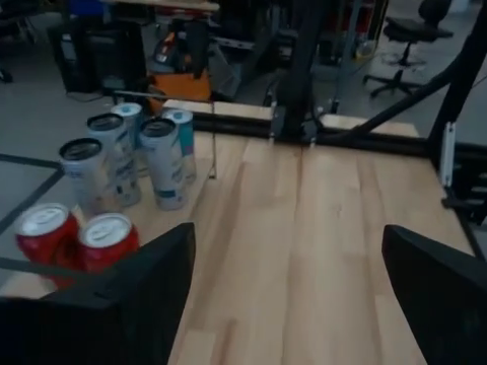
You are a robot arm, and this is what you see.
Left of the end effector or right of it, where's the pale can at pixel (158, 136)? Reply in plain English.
To center on the pale can at pixel (158, 136), the arm must translate left.
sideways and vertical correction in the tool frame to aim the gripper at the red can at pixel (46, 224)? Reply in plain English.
To center the red can at pixel (46, 224) on the tool axis, the gripper moves 0.266 meters left and 0.115 meters down.
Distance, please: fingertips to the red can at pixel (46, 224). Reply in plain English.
Straight-line range from the fingertips to the red can at pixel (46, 224): 0.376 meters.
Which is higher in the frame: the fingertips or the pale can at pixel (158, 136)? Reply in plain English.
In the frame, the pale can at pixel (158, 136) appears higher than the fingertips.
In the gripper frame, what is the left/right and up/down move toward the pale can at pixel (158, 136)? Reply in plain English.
To line the gripper up with the pale can at pixel (158, 136) in its own frame, it should move 0.172 meters left and 0.041 meters down.
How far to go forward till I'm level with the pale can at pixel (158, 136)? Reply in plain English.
Moving straight along its axis, the tool tip reaches the level of the pale can at pixel (158, 136) after 0.381 meters.
